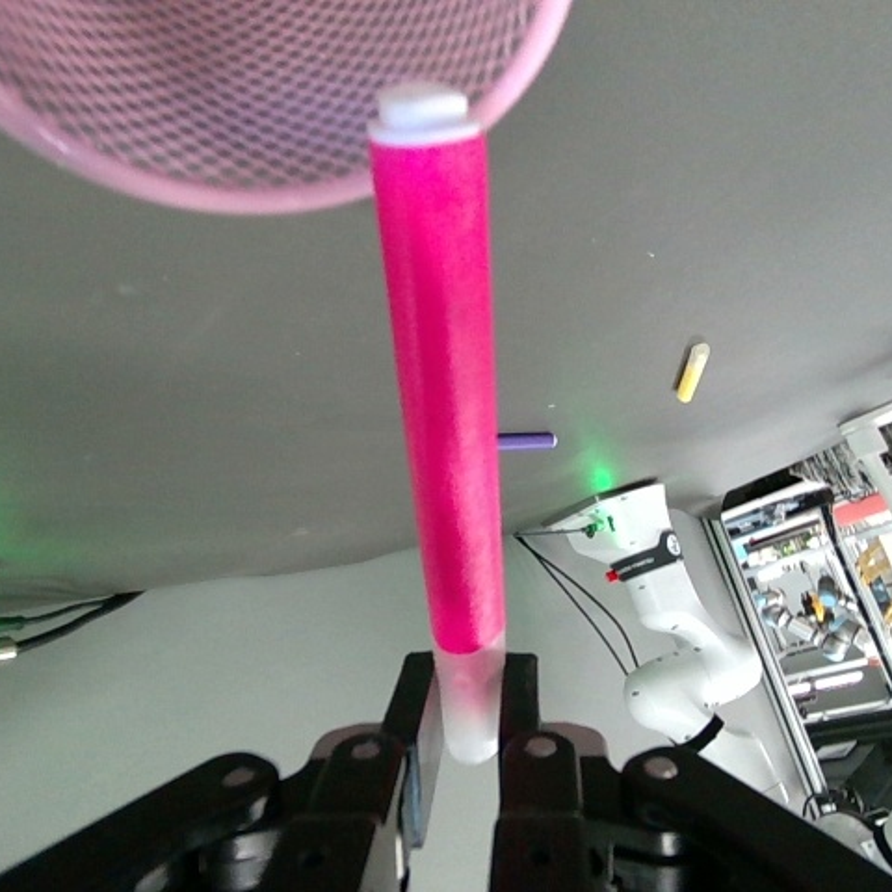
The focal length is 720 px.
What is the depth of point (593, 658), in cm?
140.3
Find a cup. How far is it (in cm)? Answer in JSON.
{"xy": [199, 112], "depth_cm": 13.3}
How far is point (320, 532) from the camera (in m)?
0.821
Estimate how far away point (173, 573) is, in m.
0.792
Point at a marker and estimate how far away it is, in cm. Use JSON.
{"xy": [443, 372], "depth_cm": 9.4}
